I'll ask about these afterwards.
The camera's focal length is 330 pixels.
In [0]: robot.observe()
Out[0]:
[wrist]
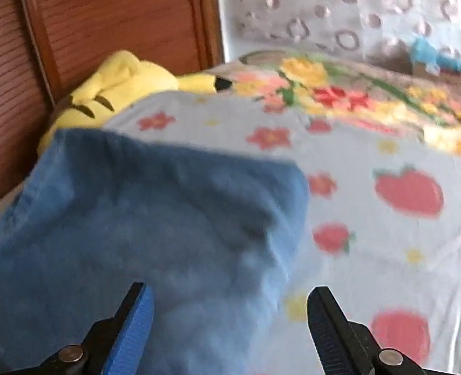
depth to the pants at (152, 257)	0.231 metres
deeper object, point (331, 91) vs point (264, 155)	Point (331, 91)
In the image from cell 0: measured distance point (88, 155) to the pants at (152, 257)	0.146 metres
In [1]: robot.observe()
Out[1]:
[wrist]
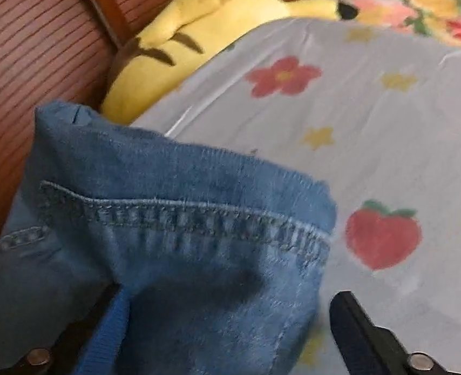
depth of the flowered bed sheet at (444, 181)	0.143 metres
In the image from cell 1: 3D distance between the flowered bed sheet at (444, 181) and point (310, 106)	0.099 metres
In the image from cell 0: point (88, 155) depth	0.314 metres
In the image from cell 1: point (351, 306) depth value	0.099 metres
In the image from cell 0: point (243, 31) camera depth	2.176 metres
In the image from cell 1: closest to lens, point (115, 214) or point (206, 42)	Point (115, 214)
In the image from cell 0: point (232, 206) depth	0.248 metres
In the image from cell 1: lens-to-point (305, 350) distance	0.118 metres
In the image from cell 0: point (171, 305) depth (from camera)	0.193 metres
